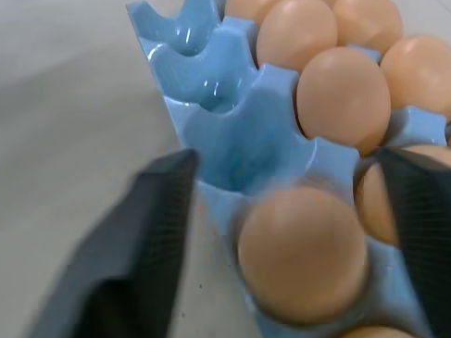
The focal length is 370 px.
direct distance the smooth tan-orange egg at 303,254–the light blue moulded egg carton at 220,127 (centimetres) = 7.2
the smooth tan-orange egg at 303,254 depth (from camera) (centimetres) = 9.9
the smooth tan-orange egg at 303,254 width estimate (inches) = 1.4
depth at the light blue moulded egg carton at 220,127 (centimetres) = 15.5
